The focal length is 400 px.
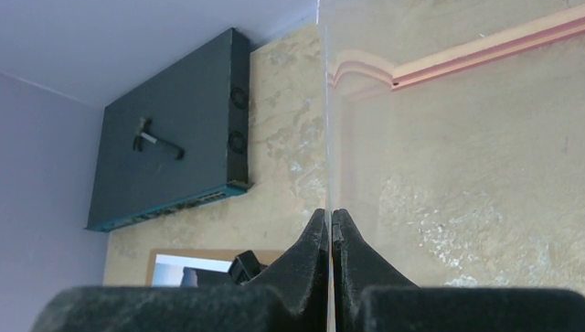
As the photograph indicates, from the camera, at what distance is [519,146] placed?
1.245 ft

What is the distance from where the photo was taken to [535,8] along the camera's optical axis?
15.87 inches

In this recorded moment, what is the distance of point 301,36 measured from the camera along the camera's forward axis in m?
0.646

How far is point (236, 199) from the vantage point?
648mm

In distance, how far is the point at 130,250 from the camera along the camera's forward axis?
2.694 feet

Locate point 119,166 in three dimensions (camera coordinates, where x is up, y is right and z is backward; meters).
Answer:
(0.000, -0.350, -0.848)

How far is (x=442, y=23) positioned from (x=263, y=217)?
1.184ft

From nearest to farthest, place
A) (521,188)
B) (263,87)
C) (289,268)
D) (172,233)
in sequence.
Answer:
(289,268) < (521,188) < (263,87) < (172,233)

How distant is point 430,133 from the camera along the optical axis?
45.0cm

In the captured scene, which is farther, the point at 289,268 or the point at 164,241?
the point at 164,241

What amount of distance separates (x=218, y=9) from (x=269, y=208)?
0.339 metres

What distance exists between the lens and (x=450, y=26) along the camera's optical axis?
18.42 inches

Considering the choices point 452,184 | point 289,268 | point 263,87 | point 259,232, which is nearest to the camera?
point 289,268

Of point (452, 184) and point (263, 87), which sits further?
point (263, 87)

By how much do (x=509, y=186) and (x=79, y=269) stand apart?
862mm

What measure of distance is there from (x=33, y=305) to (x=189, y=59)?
1.842ft

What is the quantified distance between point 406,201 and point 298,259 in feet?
1.243

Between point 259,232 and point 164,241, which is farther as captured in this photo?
point 164,241

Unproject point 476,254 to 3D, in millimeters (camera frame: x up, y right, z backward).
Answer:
(-90, 186, -381)

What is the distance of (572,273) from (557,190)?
7.6 cm

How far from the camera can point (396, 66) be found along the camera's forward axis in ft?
1.661

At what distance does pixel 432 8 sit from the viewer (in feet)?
1.609

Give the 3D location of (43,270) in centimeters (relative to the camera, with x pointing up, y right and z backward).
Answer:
(-20.9, -49.4, -83.7)
